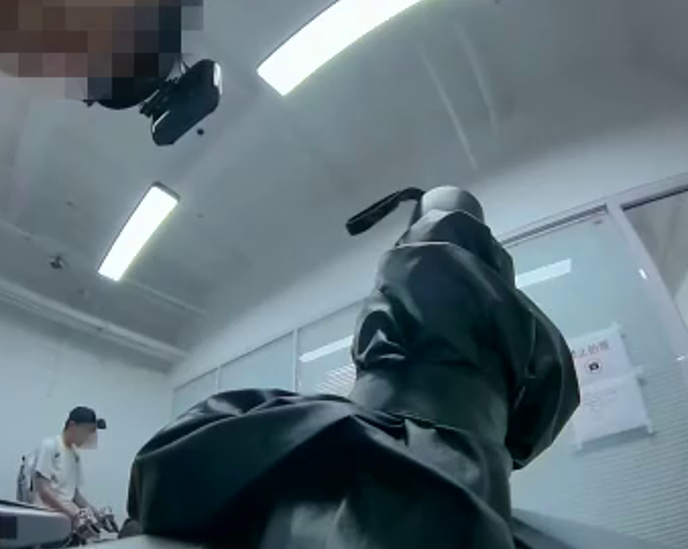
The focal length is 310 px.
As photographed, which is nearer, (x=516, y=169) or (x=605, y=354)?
(x=605, y=354)

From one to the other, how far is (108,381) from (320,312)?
2.72 metres

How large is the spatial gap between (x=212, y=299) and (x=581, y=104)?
152.48 inches

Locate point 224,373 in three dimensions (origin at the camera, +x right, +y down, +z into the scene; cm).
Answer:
(-111.1, 85.2, 267.0)

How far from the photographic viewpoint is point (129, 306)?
3539 millimetres

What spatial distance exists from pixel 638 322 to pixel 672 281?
294 mm

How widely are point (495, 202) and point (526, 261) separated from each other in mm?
484

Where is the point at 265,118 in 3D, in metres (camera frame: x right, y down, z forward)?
(-0.611, -1.211, 2.395)

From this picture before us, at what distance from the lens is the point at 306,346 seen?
2140mm

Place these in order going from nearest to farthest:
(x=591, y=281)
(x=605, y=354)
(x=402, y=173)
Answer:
(x=605, y=354)
(x=591, y=281)
(x=402, y=173)

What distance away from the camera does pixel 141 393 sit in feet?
10.22

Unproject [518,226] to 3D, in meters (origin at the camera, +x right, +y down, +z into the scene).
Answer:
(0.948, -0.307, 1.588)

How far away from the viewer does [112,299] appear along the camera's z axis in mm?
3453

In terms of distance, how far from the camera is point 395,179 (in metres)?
2.46

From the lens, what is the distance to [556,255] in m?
1.37

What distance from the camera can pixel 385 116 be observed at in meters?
2.35

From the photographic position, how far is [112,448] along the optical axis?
2532mm

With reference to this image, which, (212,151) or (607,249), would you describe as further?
(212,151)

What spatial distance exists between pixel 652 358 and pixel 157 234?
4014 mm

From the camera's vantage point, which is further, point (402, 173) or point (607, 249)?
point (402, 173)

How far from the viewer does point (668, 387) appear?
756 mm

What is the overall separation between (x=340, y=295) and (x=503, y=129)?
1674 millimetres

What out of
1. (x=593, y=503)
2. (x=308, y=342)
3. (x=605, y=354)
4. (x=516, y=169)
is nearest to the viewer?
(x=593, y=503)
